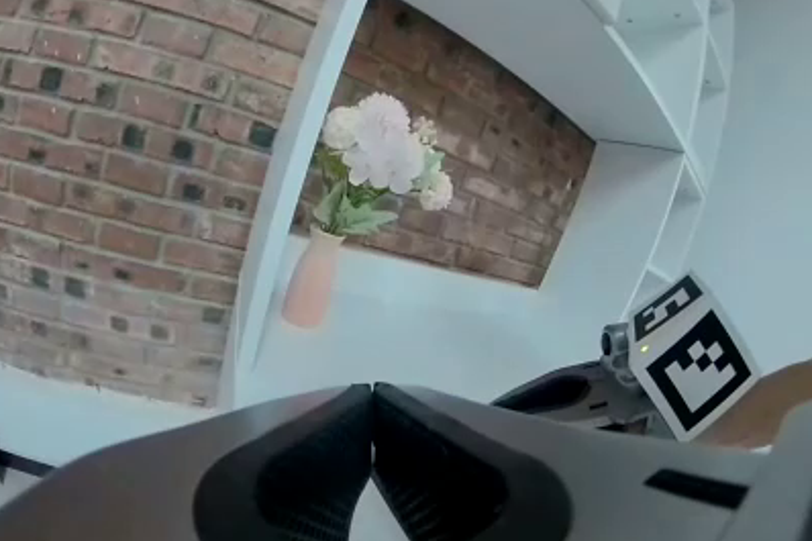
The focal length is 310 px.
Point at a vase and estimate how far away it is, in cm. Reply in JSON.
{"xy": [311, 278], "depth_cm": 37.9}
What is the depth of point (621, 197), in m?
0.590
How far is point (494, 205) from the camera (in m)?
0.714
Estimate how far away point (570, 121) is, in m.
0.726
